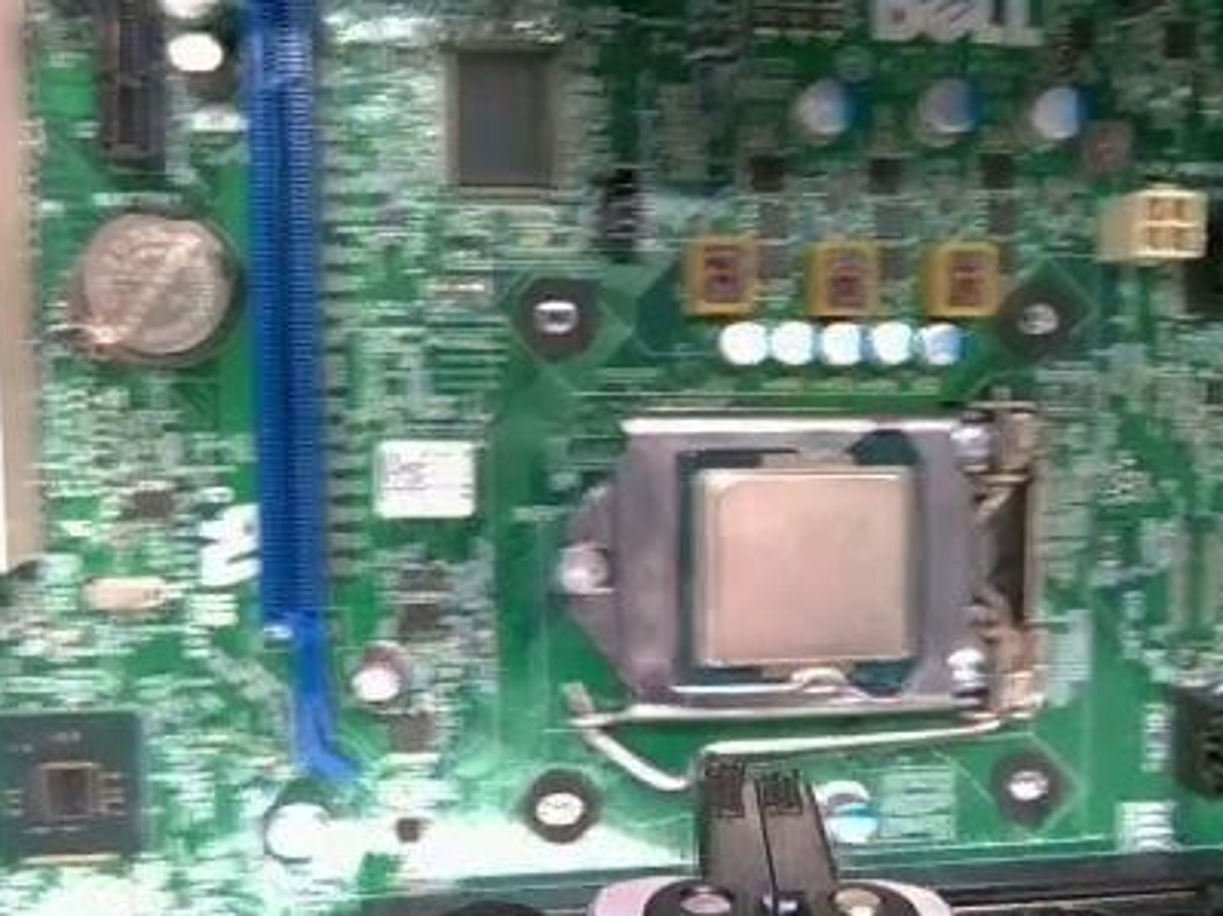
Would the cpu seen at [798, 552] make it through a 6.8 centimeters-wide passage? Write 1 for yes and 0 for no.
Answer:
1
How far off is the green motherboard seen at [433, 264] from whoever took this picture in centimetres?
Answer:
18.0
